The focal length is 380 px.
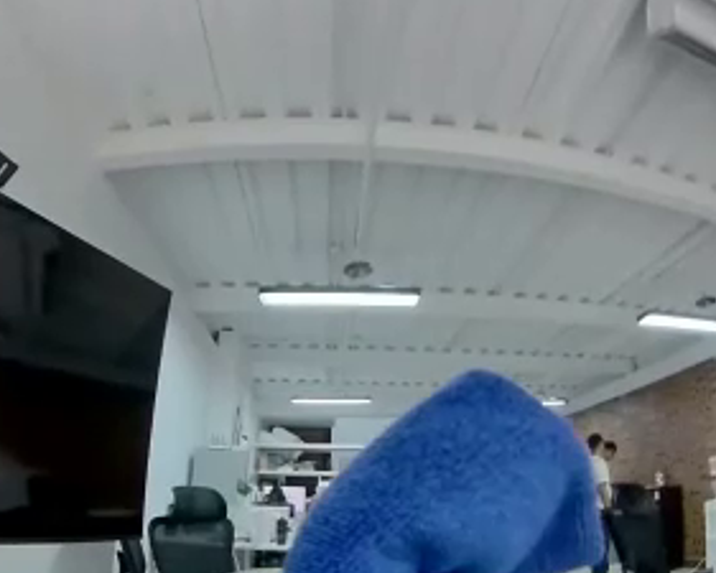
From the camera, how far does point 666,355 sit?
420.6 cm

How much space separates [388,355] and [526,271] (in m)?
1.912

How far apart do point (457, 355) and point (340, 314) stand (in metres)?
1.563

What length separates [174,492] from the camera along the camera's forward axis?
1414 millimetres

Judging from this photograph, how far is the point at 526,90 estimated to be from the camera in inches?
71.51

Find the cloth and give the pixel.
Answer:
(383, 561)

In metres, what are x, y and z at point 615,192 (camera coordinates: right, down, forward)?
(1.454, -0.596, 2.056)

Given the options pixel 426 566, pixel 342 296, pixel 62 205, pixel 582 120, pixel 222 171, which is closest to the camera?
pixel 426 566

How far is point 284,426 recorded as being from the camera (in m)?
4.411

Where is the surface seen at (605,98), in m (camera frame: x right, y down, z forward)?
(1.227, -1.002, 1.784)

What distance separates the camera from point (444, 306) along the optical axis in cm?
342.4

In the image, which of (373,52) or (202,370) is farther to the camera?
(202,370)

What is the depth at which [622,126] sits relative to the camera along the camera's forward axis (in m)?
1.906

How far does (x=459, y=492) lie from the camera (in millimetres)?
79

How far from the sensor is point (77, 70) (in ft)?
5.116

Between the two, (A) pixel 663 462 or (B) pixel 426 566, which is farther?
(A) pixel 663 462

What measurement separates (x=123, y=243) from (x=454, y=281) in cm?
253.0

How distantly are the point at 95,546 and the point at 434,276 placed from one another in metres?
3.068
